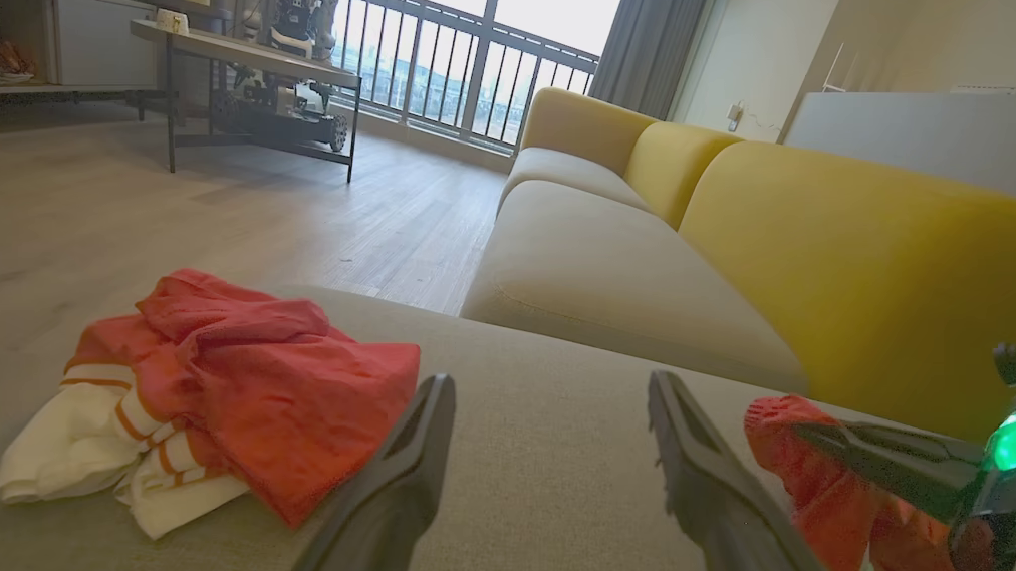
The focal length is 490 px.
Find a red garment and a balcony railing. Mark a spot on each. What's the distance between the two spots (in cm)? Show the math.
Red garment: pixel (282, 395), depth ≈ 25.7 cm
Balcony railing: pixel (452, 69), depth ≈ 372.6 cm
Gap in the image plane ≈ 221.9 cm
Depth gap = 372.6 - 25.7 = 346.9 cm
Straight-line distance = sqrt(gap in the image plane^2 + depth gap^2) = sqrt(221.9^2 + 346.9^2) = 411.8 cm
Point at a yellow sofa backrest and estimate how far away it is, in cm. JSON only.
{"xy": [898, 265], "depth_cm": 74.9}
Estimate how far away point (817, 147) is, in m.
1.62
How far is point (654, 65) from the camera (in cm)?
349.8
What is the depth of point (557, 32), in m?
3.62
